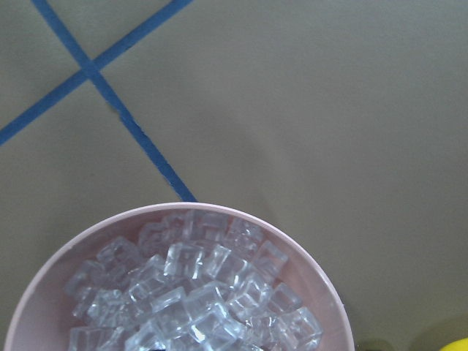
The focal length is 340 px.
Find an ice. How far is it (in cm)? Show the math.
Pixel: (285, 300)
Edge pixels: (273, 311), (293, 291)
Span in the image = √((293 - 273)² + (311 - 291)²) = 28 px
Real span ≈ 2.1 cm
Distance from the camera = focal length · real span / span in the image = 340 · 2.1 / 28 = 25.5 cm
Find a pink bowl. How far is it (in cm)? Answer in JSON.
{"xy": [42, 321], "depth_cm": 21.1}
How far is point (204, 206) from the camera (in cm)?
19.1
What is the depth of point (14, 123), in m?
0.28
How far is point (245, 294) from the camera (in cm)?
22.7
